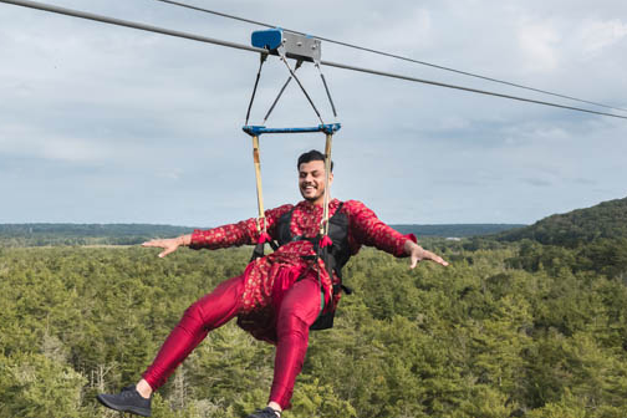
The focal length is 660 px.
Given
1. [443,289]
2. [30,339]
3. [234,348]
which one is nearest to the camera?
[234,348]

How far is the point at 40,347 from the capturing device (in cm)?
4393

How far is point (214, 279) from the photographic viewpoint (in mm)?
70302

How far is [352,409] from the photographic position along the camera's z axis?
96.3 ft

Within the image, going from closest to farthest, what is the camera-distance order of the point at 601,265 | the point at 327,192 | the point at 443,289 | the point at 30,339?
the point at 327,192 < the point at 30,339 < the point at 443,289 < the point at 601,265

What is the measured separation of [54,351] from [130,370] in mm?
8208

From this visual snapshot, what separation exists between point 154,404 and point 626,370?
23.1 metres

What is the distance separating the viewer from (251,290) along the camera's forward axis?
4594 mm

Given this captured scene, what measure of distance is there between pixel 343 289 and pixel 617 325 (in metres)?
45.9

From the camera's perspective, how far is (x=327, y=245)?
15.7 ft

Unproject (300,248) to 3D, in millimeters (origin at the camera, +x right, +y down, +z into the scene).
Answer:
(-111, 288, 4837)

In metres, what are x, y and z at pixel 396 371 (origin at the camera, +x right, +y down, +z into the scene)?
(4.14, 8.44, 35.17)

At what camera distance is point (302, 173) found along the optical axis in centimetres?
494

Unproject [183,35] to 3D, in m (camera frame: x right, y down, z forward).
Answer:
(-0.91, -1.20, 4.50)

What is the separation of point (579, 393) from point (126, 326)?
94.2 ft

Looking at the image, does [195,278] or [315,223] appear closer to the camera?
[315,223]

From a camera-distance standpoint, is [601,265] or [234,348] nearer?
[234,348]

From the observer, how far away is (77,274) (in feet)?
233

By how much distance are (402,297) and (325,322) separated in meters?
52.5

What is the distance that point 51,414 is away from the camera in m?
26.0

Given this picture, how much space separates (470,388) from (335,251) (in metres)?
32.5

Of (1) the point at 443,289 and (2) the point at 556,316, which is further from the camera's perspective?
(1) the point at 443,289

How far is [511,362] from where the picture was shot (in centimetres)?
3985
